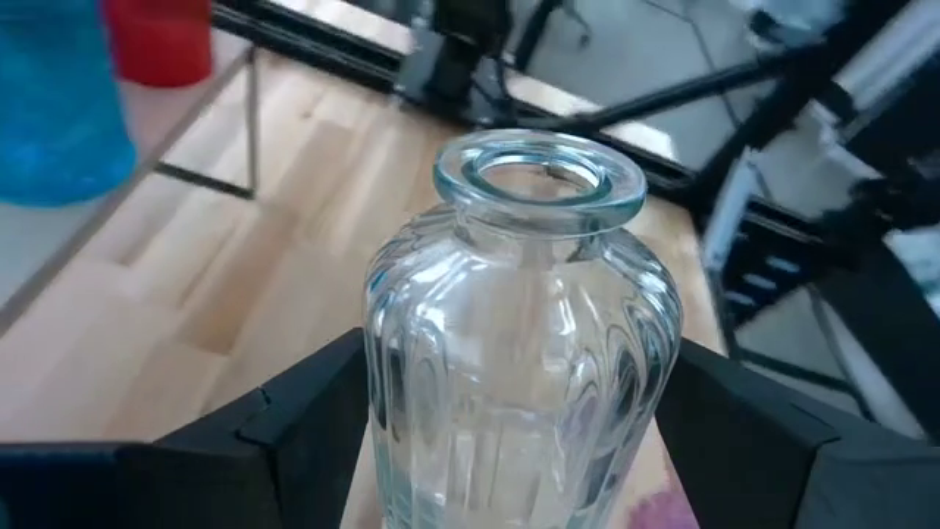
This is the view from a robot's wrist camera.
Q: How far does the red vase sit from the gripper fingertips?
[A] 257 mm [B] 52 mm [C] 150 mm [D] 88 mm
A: [A] 257 mm
